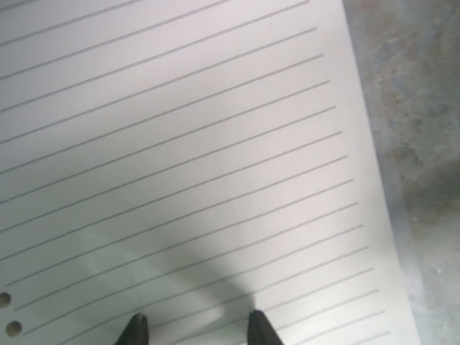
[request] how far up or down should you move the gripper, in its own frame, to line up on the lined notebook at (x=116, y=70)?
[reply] It's 2.9 inches up in the gripper's frame.
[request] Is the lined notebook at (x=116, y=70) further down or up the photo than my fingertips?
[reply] In the photo, the lined notebook at (x=116, y=70) appears further up.
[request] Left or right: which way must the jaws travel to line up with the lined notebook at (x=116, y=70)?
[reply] I'd say left.
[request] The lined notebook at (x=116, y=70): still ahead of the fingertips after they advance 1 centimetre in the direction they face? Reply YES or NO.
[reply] YES
